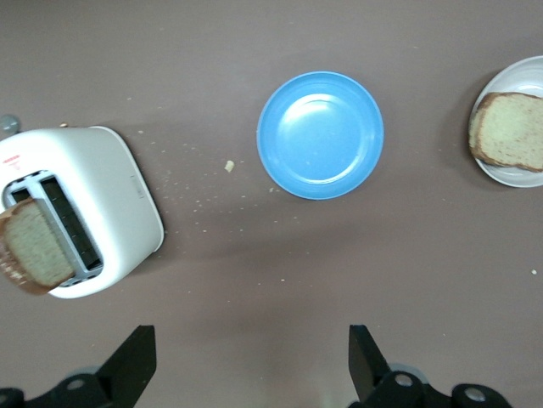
[request] For alignment with the blue plate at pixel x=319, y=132, how much vertical motion in the tool frame does the gripper need? I need it in centimeters.
[reply] up by 15.1 cm
[request] Where is the toaster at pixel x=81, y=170 relative to my fingertips, in my own frame? I need it in centimeters.
[reply] left by 23.2 cm / up by 8.7 cm / forward by 25.5 cm
[request] If the gripper were to line up with the blue plate, would it shift left or right?
[reply] right
[request] Camera-to-blue plate range? I need it in centimeters.
[reply] 53.0 cm
